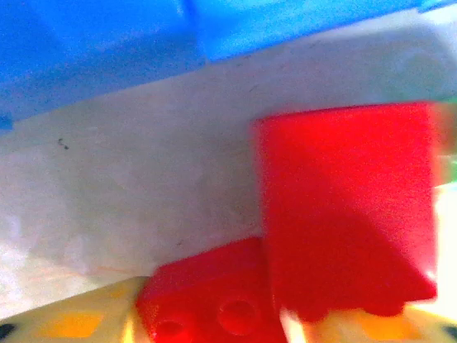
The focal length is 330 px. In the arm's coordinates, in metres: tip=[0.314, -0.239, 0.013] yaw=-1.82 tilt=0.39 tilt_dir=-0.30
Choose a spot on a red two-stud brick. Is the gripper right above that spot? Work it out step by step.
Red two-stud brick: at (207, 300)
Where the gripper would land: (226, 273)
Error right in the image ≈ -0.005 m
Error up in the image ≈ 0.004 m
Image right, in the arm's axes = (cos(yaw), sin(yaw)) = (cos(-1.82), sin(-1.82)) = (-0.247, -0.969)
Image up, in the arm's axes = (-sin(yaw), cos(yaw)) = (0.969, -0.247)
Move = error right × image right + error up × image up = -0.005 × (-0.247, -0.969) + 0.004 × (0.969, -0.247) = (0.005, 0.004) m
Target = tip + move = (0.314, -0.239) + (0.005, 0.004) = (0.319, -0.235) m
Length of the move = √(0.005² + 0.004²) = 0.006 m
Lined up (within 0.02 m)? 0.006 < 0.02, so yes
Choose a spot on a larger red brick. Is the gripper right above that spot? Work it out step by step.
Larger red brick: at (347, 205)
Where the gripper would land: (226, 273)
Error right in the image ≈ 0.021 m
Error up in the image ≈ 0.028 m
Image right, in the arm's axes = (cos(yaw), sin(yaw)) = (cos(-1.82), sin(-1.82)) = (-0.247, -0.969)
Image up, in the arm's axes = (-sin(yaw), cos(yaw)) = (0.969, -0.247)
Move = error right × image right + error up × image up = 0.021 × (-0.247, -0.969) + 0.028 × (0.969, -0.247) = (0.022, -0.027) m
Target = tip + move = (0.314, -0.239) + (0.022, -0.027) = (0.336, -0.266) m
Length of the move = √(0.022² + (-0.027)²) = 0.035 m
Lined up (within 0.02 m)? 0.035 ≥ 0.02, so no
